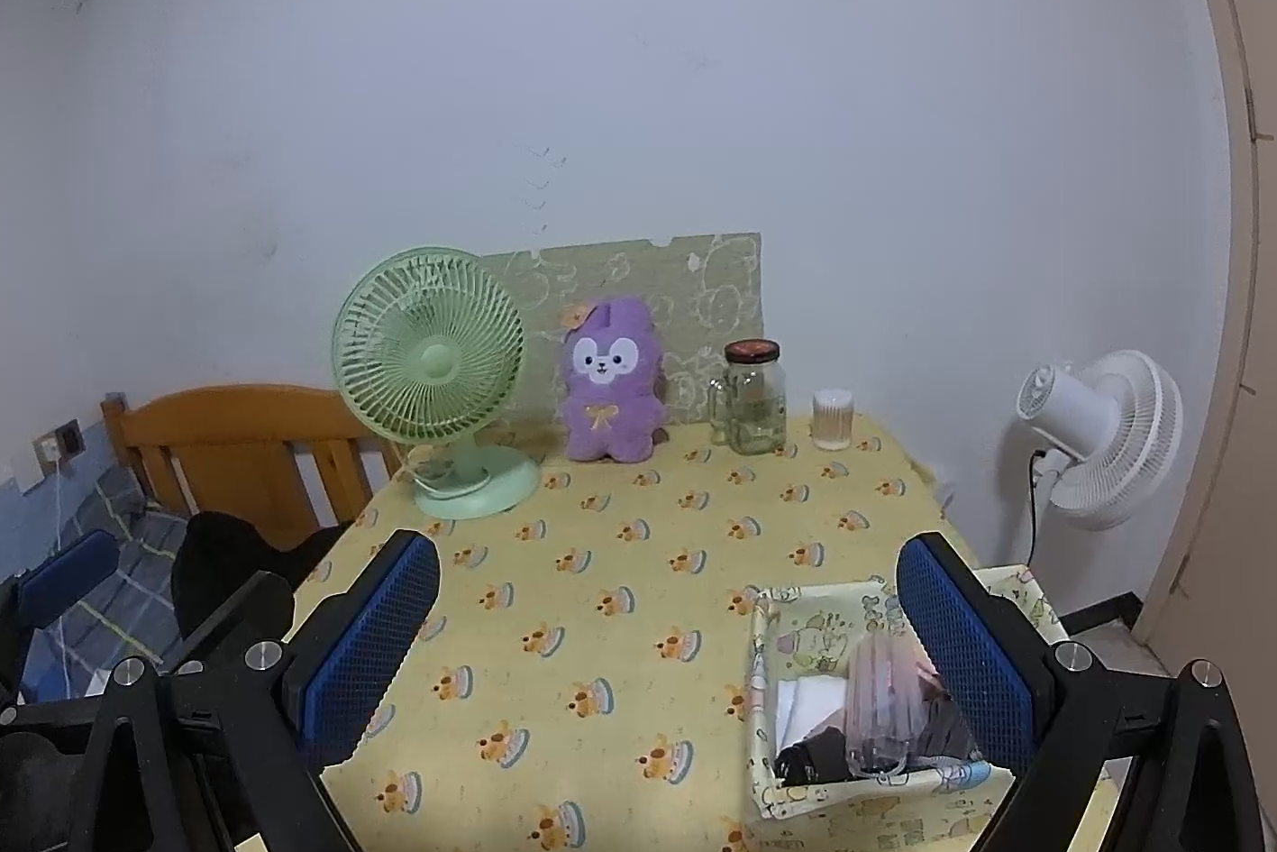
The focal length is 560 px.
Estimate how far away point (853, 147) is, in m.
0.71
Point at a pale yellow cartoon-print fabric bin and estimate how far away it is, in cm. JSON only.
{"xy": [803, 630], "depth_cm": 33.7}
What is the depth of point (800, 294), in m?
0.78
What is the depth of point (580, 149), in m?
0.72
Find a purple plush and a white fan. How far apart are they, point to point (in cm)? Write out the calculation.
Purple plush: pixel (613, 410), depth ≈ 72.2 cm
White fan: pixel (1108, 418), depth ≈ 62.8 cm
Gap in the image plane ≈ 72.3 cm
Depth gap = 72.2 - 62.8 = 9.4 cm
Straight-line distance = √(gap in the image plane² + depth gap²) = √(72.3² + 9.4²) = 72.9 cm
